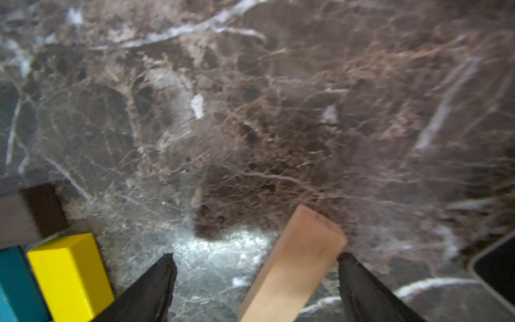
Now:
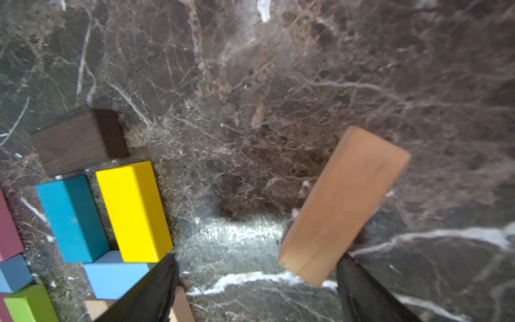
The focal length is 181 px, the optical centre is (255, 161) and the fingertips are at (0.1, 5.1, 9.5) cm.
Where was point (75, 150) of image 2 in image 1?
[2, 231]
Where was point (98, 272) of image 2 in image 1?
out of view
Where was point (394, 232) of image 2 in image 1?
[319, 296]
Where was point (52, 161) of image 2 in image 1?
out of view
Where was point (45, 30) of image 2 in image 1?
out of view
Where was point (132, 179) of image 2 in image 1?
[69, 260]
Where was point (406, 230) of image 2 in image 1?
[328, 294]
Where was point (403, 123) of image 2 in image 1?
[318, 209]
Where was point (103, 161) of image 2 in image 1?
[35, 241]
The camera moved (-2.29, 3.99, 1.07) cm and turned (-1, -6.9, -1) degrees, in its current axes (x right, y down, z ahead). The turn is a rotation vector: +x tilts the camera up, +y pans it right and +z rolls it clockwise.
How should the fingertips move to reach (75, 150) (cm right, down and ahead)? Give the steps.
Match in image 1: (2, 231)
Lens distortion: small, but non-square pixels can throw off triangulation
Depth ≈ 11.5 cm
Right of the camera = (x − centre x) × depth ÷ focal length = (75 − 255) × 11.5 ÷ 181 = -11.4 cm
Down from the camera = (y − centre y) × depth ÷ focal length = (150 − 161) × 11.5 ÷ 181 = -0.7 cm
From the fingertips = (right, down, depth) − fingertips = (-11.4, -0.7, 11.5) − (0.1, 5.1, 9.5) = (-11.5, -5.8, 2.0) cm
Would the fingertips close on that exact spot? no
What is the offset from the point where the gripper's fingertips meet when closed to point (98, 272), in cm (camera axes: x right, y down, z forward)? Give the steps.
Match in image 1: out of view, so can't triangulate
Depth ≈ 13.2 cm
Right of the camera ≈ -11.5 cm
Down from the camera ≈ 7.6 cm
From the fingertips = (right, down, depth) − fingertips = (-11.5, 7.6, 13.2) − (0.1, 5.1, 9.5) = (-11.6, 2.5, 3.7) cm
Would the fingertips close on that exact spot? no
